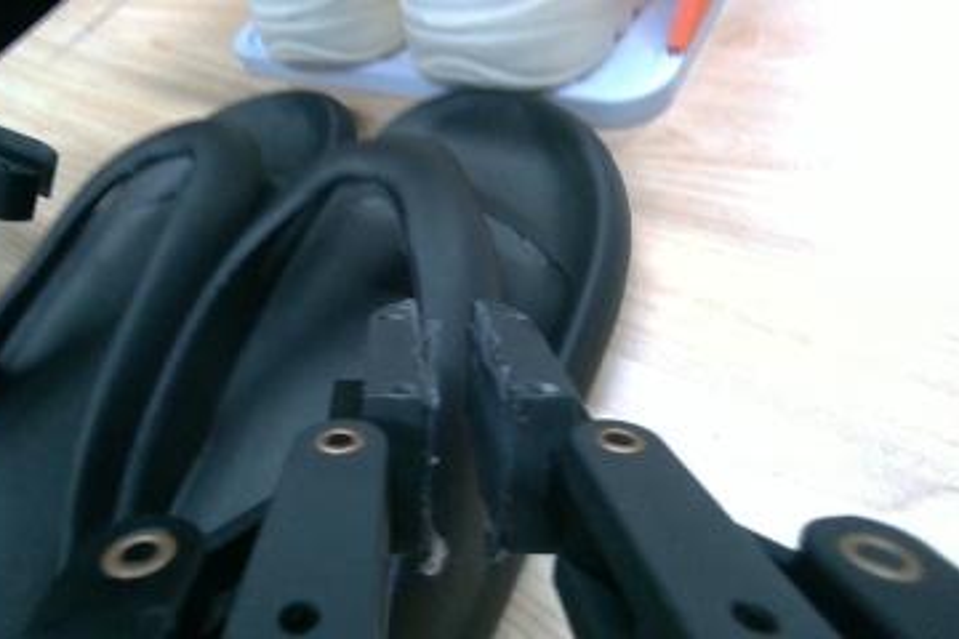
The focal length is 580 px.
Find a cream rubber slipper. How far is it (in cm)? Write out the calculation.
Pixel: (483, 43)
Opposite edges: (408, 45), (614, 45)
Size in pixels = 614 − 408 = 206 px
Actual size ≈ 8.1 cm
Depth = focal length × actual size / size in pixels = 580 × 8.1 / 206 = 22.8 cm
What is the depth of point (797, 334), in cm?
16.5
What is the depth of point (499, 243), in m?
0.194
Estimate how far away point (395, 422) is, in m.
0.078
